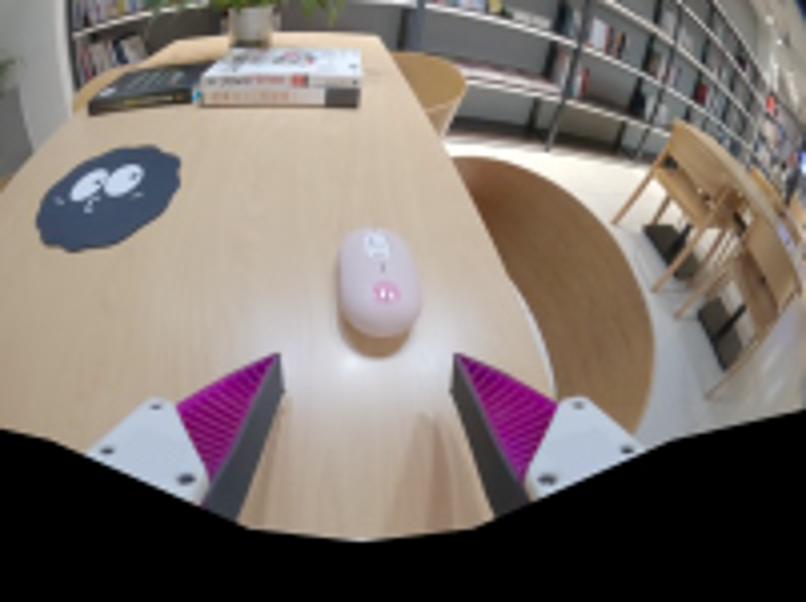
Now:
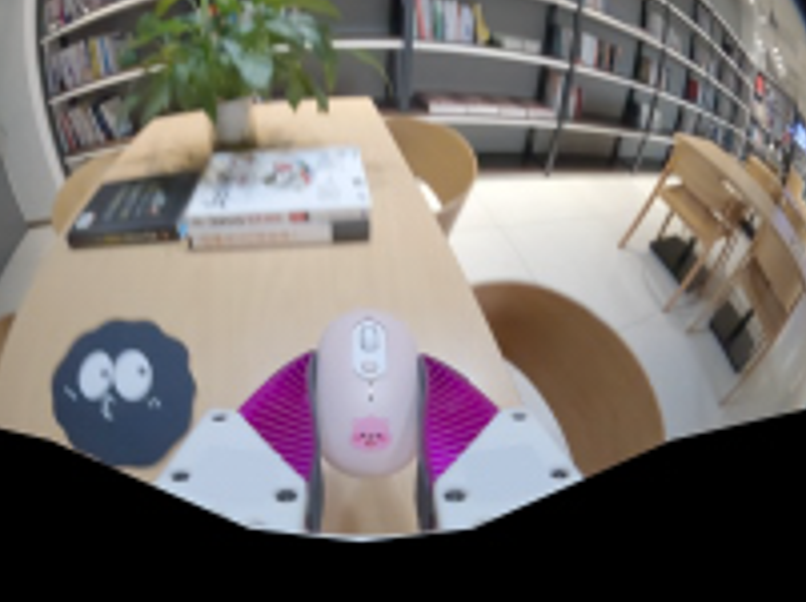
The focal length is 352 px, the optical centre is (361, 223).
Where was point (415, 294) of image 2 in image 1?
[392, 142]
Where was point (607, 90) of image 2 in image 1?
[615, 76]
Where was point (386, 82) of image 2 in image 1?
[398, 38]
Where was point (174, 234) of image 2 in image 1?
[187, 97]
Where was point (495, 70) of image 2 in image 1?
[503, 39]
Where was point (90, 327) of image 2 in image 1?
[94, 155]
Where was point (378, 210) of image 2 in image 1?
[369, 93]
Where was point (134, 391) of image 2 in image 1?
[121, 189]
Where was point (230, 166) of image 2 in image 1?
[245, 53]
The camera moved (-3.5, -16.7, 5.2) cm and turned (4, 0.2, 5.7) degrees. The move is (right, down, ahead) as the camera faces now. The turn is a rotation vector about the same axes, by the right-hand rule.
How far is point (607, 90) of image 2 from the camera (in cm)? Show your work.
In image 1: (615, 76)
Lens distortion: too large to triangulate
Estimated depth ≈ 219.9 cm
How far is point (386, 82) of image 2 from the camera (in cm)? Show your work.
In image 1: (398, 38)
Lens distortion: too large to triangulate
Estimated depth ≈ 201.3 cm
